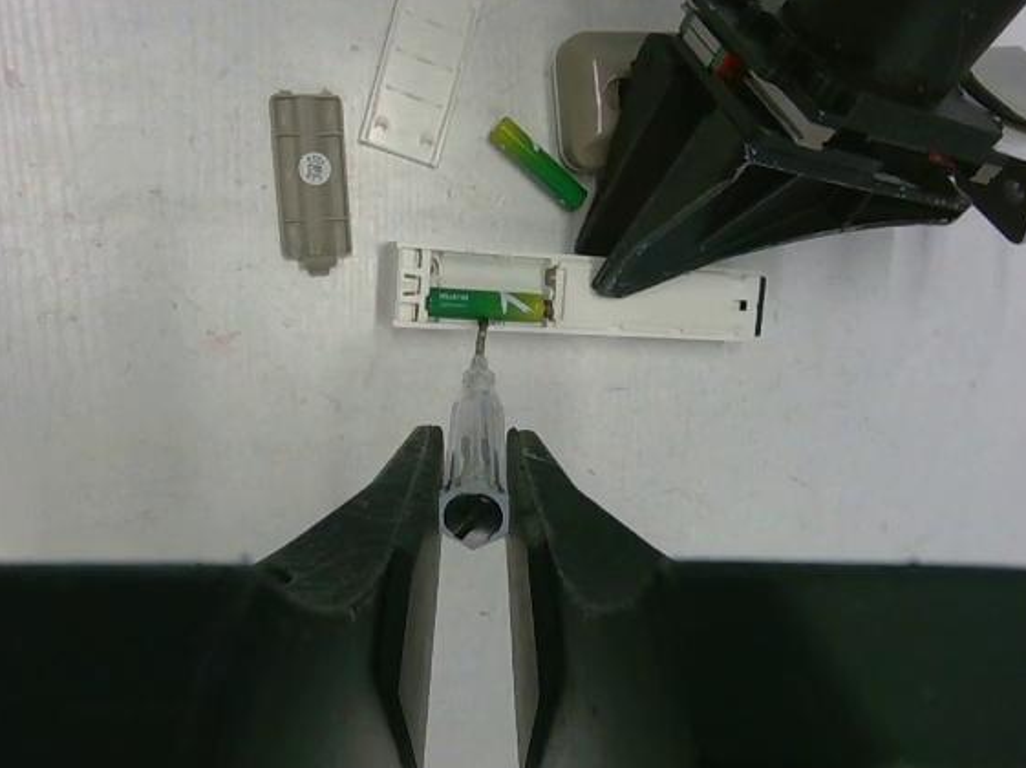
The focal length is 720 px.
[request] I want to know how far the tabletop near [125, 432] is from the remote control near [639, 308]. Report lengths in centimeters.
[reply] 18.6 centimeters
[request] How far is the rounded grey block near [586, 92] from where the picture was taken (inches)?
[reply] 10.1 inches
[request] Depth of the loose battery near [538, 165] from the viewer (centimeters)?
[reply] 26.7 centimeters
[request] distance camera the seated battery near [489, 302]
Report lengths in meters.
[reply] 0.247 meters
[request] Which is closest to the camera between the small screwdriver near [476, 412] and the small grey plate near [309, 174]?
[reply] the small screwdriver
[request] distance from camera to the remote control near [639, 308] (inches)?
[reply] 10.6 inches
